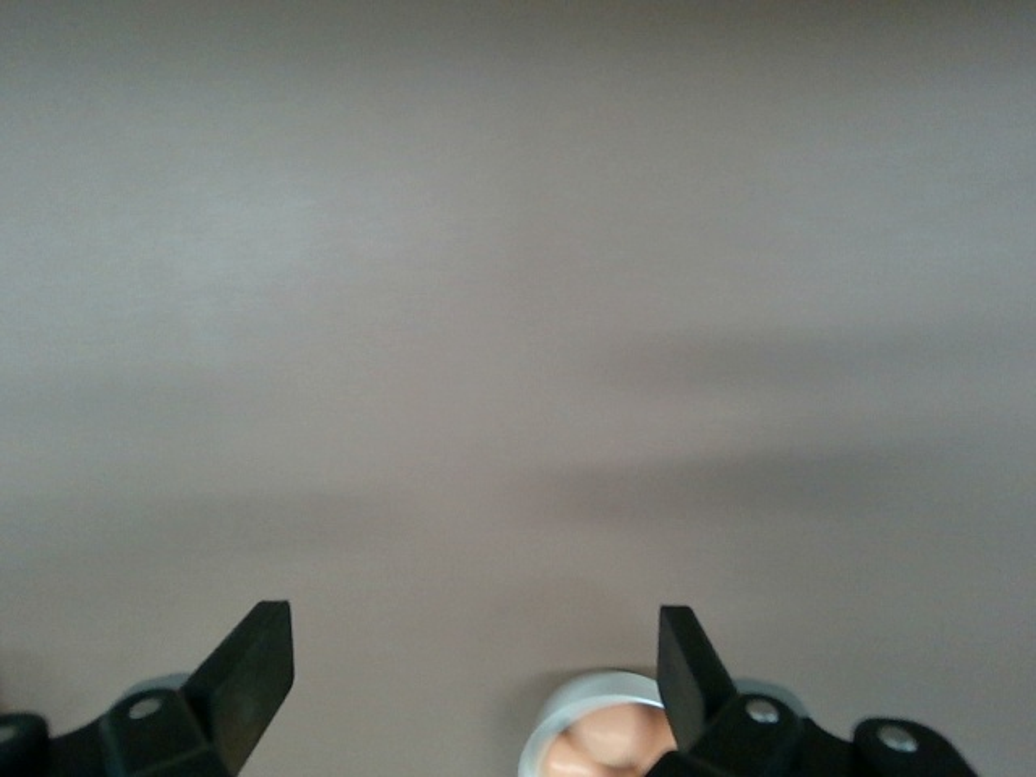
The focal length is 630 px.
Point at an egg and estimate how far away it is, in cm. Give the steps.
Pixel: (612, 735)
Endpoints: (579, 747), (651, 727)
Size in the image = sqrt((651 - 579)**2 + (747 - 727)**2) = 75 px
True size ~ 4.6 cm
Depth = focal length * true size / size in the image = 630 * 4.6 / 75 = 38.6 cm
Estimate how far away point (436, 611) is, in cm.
40.8
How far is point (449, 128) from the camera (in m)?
0.357
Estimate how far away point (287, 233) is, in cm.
37.0
